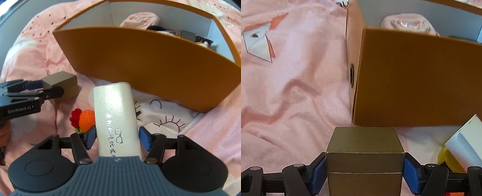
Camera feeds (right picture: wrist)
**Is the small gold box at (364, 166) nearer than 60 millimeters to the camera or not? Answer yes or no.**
no

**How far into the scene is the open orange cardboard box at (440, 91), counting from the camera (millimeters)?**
195 millimeters

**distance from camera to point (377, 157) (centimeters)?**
12.9 centimeters

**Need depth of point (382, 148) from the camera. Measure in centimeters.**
13.4 centimeters

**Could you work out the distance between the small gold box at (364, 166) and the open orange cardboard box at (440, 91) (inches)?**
4.6 inches

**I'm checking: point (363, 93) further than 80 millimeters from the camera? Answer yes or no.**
yes

